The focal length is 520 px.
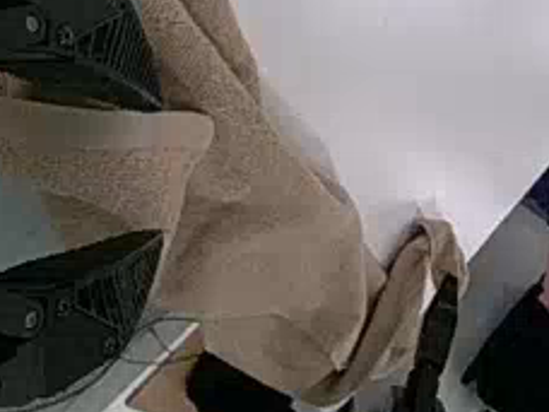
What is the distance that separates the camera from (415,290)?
0.543 meters

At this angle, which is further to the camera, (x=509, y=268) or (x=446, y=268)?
(x=509, y=268)

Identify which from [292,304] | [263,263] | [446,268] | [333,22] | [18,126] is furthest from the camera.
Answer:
[446,268]

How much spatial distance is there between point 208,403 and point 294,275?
132.5 cm

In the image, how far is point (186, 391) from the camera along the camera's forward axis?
1.706 metres

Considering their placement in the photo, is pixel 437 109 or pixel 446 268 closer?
pixel 437 109

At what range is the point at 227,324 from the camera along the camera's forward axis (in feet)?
1.339

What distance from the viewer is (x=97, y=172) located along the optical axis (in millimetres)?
237

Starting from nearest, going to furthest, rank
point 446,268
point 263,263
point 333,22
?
1. point 333,22
2. point 263,263
3. point 446,268

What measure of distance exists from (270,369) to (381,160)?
207 millimetres

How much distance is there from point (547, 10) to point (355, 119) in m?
0.286

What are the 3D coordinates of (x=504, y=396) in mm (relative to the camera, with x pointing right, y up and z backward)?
(1876, -1556, -4127)

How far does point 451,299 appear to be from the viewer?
20.67 inches

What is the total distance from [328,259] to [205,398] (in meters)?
1.341

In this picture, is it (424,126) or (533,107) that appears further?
(533,107)

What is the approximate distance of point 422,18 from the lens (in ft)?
1.257

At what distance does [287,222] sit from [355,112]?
0.328 ft

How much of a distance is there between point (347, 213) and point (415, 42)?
145 millimetres

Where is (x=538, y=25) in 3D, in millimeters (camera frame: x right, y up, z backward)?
(276, 190, -504)

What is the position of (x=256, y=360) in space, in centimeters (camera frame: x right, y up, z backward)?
(-1.3, -12.8, -45.1)

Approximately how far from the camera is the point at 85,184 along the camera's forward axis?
0.239m

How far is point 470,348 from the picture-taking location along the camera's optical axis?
437.5 cm

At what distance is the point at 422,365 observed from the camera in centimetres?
52.3
